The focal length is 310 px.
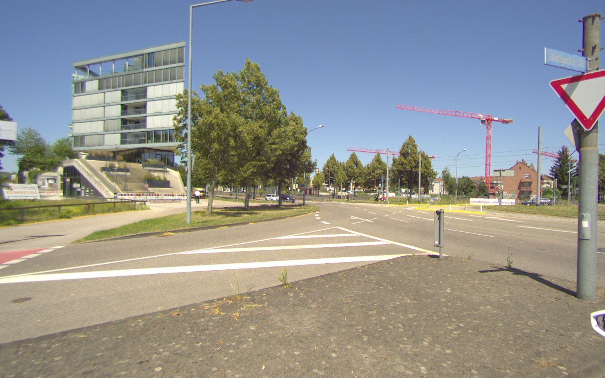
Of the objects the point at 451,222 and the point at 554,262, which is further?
the point at 451,222

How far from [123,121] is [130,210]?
55.4m

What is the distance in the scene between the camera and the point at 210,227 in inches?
494

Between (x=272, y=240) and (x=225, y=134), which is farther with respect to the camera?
(x=225, y=134)

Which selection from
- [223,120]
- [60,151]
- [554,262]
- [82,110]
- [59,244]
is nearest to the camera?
[554,262]

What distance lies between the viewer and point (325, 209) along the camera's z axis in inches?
988

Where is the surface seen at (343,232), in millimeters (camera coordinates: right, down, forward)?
(1372, 1427, 11072)

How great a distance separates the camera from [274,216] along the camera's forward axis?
59.9 feet

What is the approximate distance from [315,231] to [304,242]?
7.78 feet

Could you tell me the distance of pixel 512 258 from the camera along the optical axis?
7.07 metres

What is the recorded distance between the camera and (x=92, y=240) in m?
9.45

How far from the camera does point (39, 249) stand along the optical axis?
776 centimetres

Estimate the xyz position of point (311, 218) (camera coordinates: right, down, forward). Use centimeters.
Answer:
(38, 142, 1706)

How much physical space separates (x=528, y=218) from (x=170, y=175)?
182ft

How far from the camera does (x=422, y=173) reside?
2725 inches

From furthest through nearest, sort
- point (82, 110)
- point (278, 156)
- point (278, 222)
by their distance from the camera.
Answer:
point (82, 110) > point (278, 156) > point (278, 222)

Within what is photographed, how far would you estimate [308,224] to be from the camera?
1369cm

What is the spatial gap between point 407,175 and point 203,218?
65.5 metres

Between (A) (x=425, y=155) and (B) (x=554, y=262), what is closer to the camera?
(B) (x=554, y=262)

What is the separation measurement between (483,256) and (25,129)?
100 metres

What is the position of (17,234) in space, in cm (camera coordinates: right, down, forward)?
(-905, 131, 978)

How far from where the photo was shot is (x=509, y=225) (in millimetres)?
13245

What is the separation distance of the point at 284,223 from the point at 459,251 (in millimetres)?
8144
